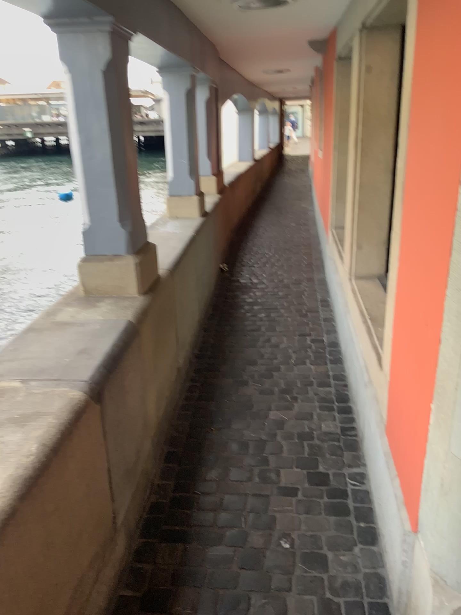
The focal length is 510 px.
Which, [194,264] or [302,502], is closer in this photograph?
[302,502]

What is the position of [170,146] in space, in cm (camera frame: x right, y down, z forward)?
(-46, -120, 397)

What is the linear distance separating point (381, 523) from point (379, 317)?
978mm

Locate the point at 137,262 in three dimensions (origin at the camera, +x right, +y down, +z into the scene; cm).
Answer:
(-42, -18, 233)

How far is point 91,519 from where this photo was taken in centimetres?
154

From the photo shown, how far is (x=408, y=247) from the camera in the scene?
1.52 metres

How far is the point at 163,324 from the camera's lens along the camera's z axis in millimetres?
2578

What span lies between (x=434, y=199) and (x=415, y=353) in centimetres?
42

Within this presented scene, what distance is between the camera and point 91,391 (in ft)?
5.13

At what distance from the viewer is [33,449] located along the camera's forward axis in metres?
1.25

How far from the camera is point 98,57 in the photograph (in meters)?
2.02

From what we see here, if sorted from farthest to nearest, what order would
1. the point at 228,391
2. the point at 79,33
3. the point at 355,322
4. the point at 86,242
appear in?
the point at 228,391
the point at 355,322
the point at 86,242
the point at 79,33

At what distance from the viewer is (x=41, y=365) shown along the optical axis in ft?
5.47

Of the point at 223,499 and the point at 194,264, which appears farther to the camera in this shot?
the point at 194,264

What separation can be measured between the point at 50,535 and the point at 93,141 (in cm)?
152

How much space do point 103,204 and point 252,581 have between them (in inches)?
62.4

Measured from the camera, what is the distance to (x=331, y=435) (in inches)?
97.1

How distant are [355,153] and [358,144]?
2.2 inches

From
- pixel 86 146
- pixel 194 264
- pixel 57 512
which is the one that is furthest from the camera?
pixel 194 264

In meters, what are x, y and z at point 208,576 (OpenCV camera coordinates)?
(-0.07, 0.94, 1.74)

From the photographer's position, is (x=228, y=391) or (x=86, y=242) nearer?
(x=86, y=242)

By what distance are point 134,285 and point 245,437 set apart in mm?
905

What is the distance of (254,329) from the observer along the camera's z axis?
12.3ft
